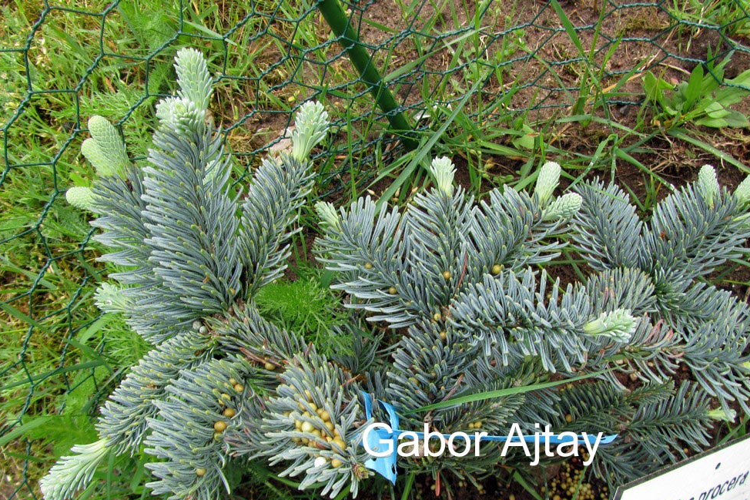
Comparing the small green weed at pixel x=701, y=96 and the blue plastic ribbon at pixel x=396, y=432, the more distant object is the small green weed.
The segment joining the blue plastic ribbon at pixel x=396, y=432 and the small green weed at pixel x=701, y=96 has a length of 38.3 cm.
